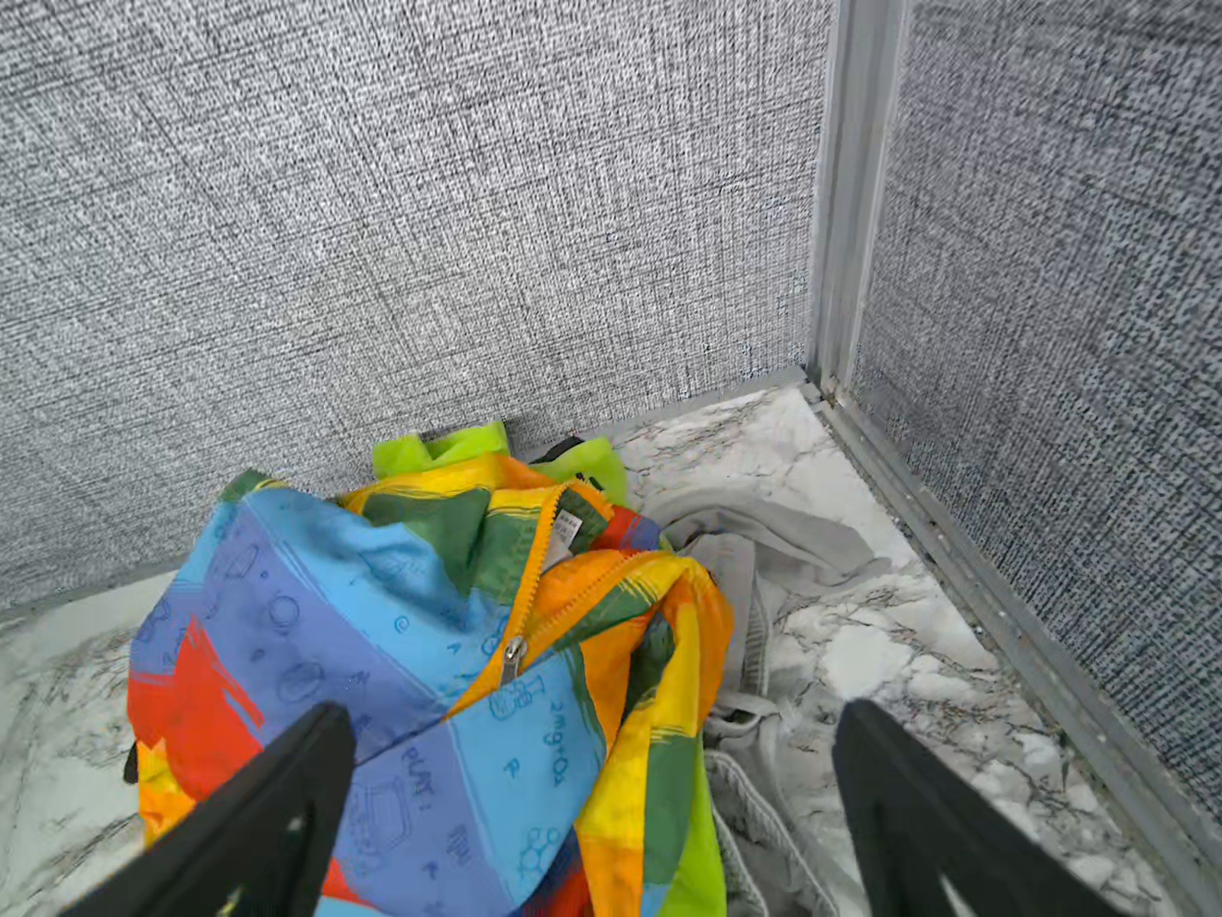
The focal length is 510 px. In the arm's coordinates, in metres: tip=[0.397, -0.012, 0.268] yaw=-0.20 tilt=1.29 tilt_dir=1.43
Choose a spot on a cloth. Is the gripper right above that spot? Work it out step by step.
Cloth: at (528, 794)
Spot straight below the gripper: (677, 890)
Error right in the picture ≈ -0.053 m
Error up in the picture ≈ 0.026 m
Picture right, in the arm's axes = (cos(yaw), sin(yaw)) = (cos(-0.20), sin(-0.20)) = (0.980, -0.199)
Picture up, in the arm's axes = (-sin(yaw), cos(yaw)) = (0.199, 0.980)
Move = error right × picture right + error up × picture up = -0.053 × (0.980, -0.199) + 0.026 × (0.199, 0.980) = (-0.047, 0.036) m
Target = tip + move = (0.397, -0.012) + (-0.047, 0.036) = (0.350, 0.024) m
Distance to move = √((-0.047)² + 0.036²) = 0.059 m
Lined up (within 0.02 m)? 0.059 ≥ 0.02, so no
